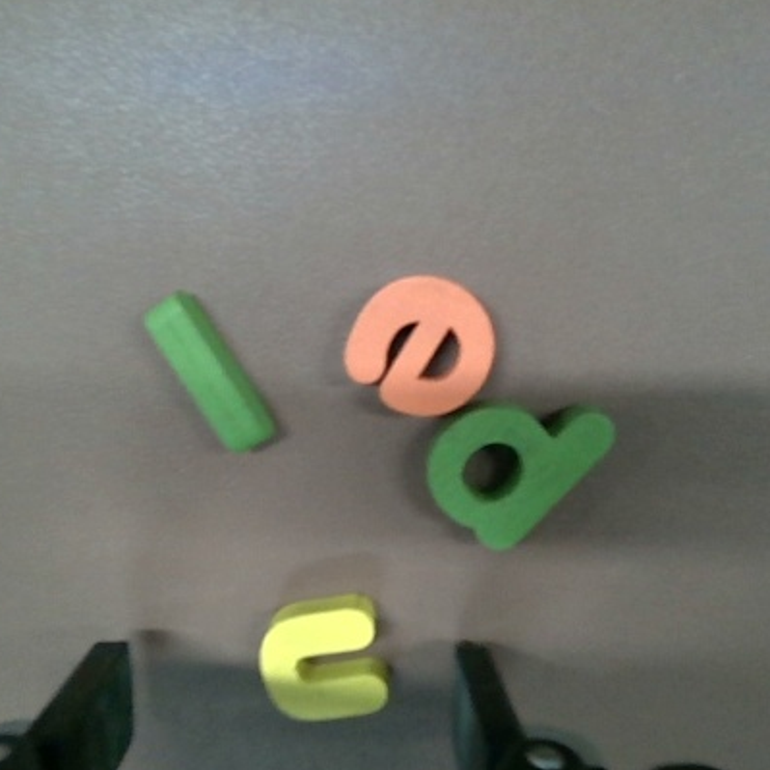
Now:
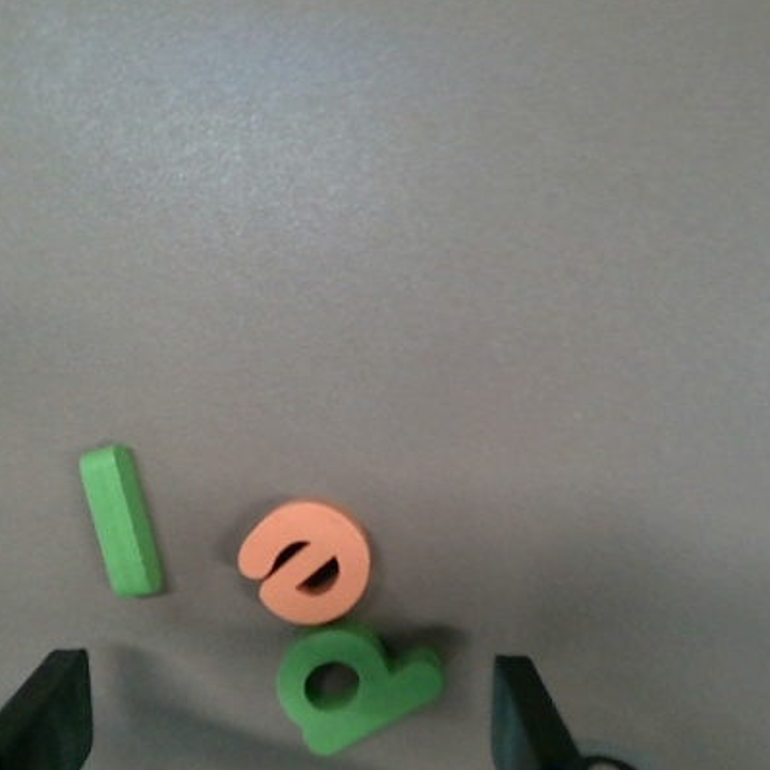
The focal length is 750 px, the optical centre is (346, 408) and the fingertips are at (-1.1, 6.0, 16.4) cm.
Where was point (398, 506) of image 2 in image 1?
[501, 260]
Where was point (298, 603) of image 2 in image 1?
[425, 393]
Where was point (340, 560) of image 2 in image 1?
[458, 330]
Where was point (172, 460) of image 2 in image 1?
[242, 292]
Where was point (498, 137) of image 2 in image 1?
out of view
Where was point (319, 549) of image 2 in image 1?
[431, 325]
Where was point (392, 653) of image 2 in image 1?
[548, 416]
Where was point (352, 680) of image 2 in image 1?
[512, 459]
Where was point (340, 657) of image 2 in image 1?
[491, 438]
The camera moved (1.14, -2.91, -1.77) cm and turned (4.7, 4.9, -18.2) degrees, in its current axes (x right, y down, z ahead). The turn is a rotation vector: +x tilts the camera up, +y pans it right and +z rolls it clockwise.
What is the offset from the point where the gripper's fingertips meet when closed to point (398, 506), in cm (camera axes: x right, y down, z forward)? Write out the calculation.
Same point in image 1: (501, 260)
Lens distortion: small
With the camera's turn undone = (501, 260) rotated by (-4.7, -4.9, 18.2) degrees = (463, 368)
Disparity in y = 368 − 506 = -138 px
Pixels from centre = 368 − 408 = -40 px
Depth = (focal length × move down − pixels from centre × move ahead) / disparity = (750 × (-2.91) − (-40) × (-1.77)) / (-138) = (-2182.5 − 70.8) / (-138) = -2253.3 / (-138) = 16.3 cm
Right of the camera = (x − centre x) × depth / focal length = (398 − 346) × 16.3 / 750 = 1.1 cm
Down from the camera = (y − centre y) × depth / focal length = (506 − 408) × 16.3 / 750 = 2.1 cm
From the fingertips = (right, down, depth) − fingertips = (1.1, 2.1, 16.3) − (-1.1, 6.0, 16.4) = (2.2, -3.9, -0.1) cm
Between the fingers? no
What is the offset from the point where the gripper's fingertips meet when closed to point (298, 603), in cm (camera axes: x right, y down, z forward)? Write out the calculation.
Same point in image 1: (425, 393)
Lens distortion: small
With the camera's turn undone = (425, 393) rotated by (-4.7, -4.9, 18.2) degrees = (353, 469)
Disparity in y = 469 − 603 = -134 px
Pixels from centre = 469 − 408 = 61 px
Depth = (focal length × move down − pixels from centre × move ahead) / disparity = (750 × (-2.91) − 61 × (-1.77)) / (-134) = (-2182.5 − (-107.97)) / (-134) = -2074.53 / (-134) = 15.5 cm
Right of the camera = (x − centre x) × depth / focal length = (298 − 346) × 15.5 / 750 = -1.0 cm
Down from the camera = (y − centre y) × depth / focal length = (603 − 408) × 15.5 / 750 = 4.0 cm
From the fingertips = (right, down, depth) − fingertips = (-1.0, 4.0, 15.5) − (-1.1, 6.0, 16.4) = (0.1, -2.0, -0.9) cm
Between the fingers? no
